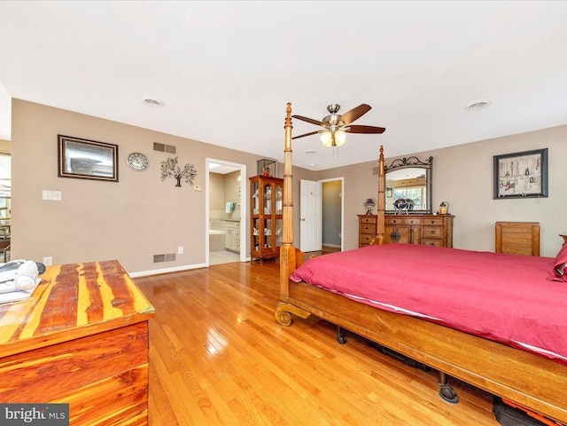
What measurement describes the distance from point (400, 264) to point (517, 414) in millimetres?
933

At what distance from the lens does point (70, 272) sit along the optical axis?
1.38 m

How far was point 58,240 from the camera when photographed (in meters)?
3.01

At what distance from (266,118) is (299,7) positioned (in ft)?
5.67

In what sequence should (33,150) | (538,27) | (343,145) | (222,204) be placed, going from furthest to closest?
(222,204), (343,145), (33,150), (538,27)

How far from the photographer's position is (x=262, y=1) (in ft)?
4.81

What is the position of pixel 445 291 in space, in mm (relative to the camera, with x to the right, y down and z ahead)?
(962, 466, 1353)

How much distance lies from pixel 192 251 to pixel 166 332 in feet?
7.48

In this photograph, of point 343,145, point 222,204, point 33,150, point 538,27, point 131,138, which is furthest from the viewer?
point 222,204

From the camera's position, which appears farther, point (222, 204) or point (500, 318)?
point (222, 204)

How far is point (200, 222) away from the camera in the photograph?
14.0 ft

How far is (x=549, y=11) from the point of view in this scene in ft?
4.91

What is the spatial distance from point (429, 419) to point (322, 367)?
0.63 m

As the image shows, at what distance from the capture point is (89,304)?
36.4 inches

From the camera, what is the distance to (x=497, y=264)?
184 cm

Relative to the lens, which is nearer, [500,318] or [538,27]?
[500,318]

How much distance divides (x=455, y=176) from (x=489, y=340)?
13.1 feet

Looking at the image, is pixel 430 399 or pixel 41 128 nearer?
pixel 430 399

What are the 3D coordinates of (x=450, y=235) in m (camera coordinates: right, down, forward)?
(3.08, 0.42, 4.20)

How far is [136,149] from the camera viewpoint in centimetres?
359

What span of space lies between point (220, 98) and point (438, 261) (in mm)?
2805

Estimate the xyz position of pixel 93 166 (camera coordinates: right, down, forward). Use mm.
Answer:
(-2705, -662, 3236)

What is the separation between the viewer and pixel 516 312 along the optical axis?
3.66 feet
